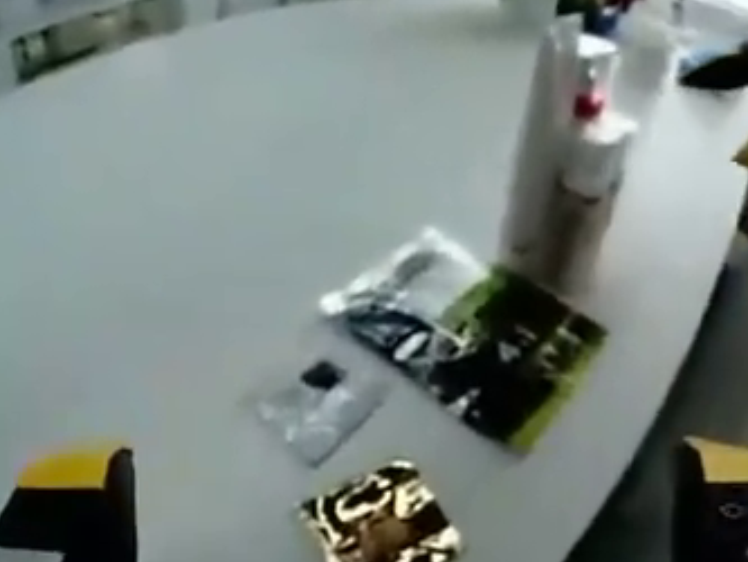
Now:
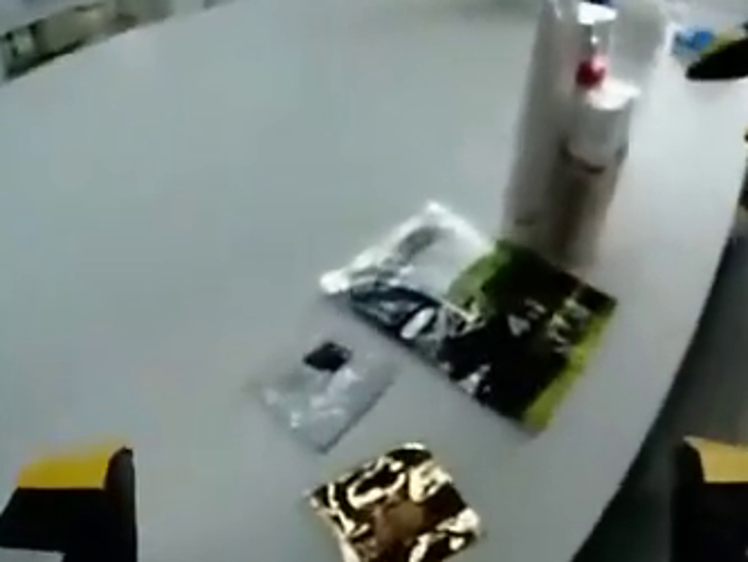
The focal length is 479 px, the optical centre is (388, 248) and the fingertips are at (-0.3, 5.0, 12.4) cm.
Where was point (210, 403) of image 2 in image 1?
[208, 414]
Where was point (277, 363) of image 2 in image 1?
[273, 379]
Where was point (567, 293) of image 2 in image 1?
[558, 321]
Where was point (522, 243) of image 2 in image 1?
[516, 271]
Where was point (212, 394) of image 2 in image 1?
[210, 406]
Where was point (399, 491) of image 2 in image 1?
[384, 508]
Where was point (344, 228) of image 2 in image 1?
[345, 249]
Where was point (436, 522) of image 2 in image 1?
[420, 538]
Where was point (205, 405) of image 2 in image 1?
[204, 416]
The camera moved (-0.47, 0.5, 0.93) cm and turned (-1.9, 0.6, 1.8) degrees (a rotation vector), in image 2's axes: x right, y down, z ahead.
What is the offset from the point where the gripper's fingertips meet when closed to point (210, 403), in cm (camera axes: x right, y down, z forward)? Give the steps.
In image 1: (208, 414)
Lens distortion: too large to triangulate
Depth by eye ≈ 23.6 cm
Right of the camera ≈ -9.7 cm
Down from the camera ≈ 8.4 cm
From the fingertips = (right, down, depth) - fingertips = (-9.7, 8.4, 23.6) - (-0.3, 5.0, 12.4) = (-9.4, 3.4, 11.2) cm
Between the fingers? no
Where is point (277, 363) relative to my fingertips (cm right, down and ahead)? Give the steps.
In image 1: (273, 379)
Lens distortion: small
Without the rotation = (273, 379) rotated by (1.9, -0.6, -1.8) degrees = (273, 366)
Parallax in x = 273 - 277 = -4 px, too small to triangulate
Depth by eye ≈ 25.8 cm
Right of the camera ≈ -6.2 cm
Down from the camera ≈ 6.4 cm
From the fingertips = (right, down, depth) - fingertips = (-6.2, 6.4, 25.8) - (-0.3, 5.0, 12.4) = (-5.9, 1.4, 13.4) cm
Between the fingers? no
